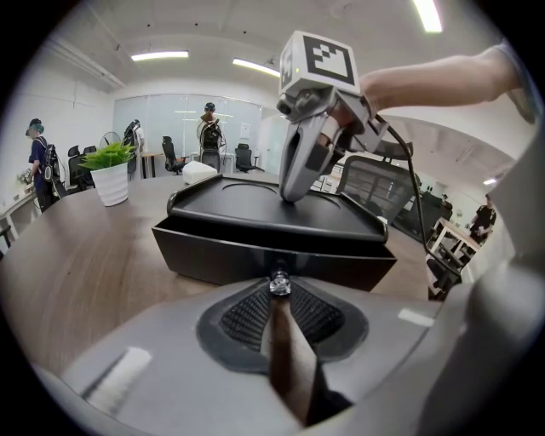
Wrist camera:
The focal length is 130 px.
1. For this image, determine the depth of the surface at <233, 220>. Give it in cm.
11.2 cm.
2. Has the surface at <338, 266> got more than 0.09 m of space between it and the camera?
Yes.
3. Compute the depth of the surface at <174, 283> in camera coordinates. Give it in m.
0.106 m.
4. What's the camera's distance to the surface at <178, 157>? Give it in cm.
275.7 cm.
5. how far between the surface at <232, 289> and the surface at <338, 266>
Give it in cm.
9.9 cm.
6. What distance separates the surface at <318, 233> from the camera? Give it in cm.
11.5 cm.
